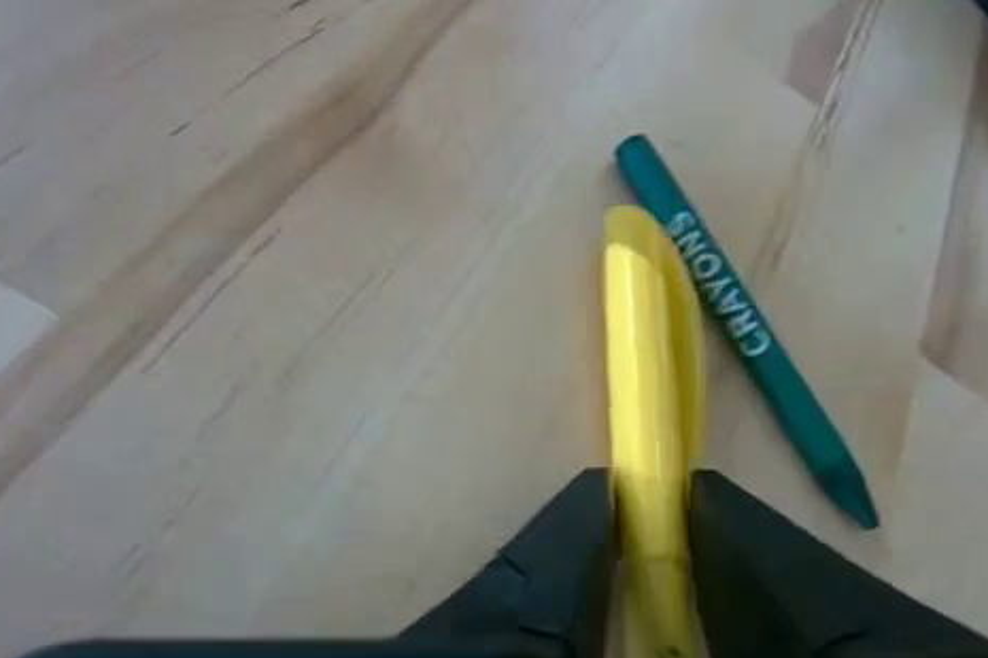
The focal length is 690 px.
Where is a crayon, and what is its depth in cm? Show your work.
Position in the image: (746, 327)
Edges: (625, 140), (870, 527)
Apparent span = sqrt((870 - 625)**2 + (527 - 140)**2) = 458 px
Physical span ~ 8.6 cm
Depth = focal length * physical span / apparent span = 690 * 8.6 / 458 = 13.0 cm
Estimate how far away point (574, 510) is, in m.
0.089
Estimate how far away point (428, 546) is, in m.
0.093
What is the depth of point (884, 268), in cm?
15.4
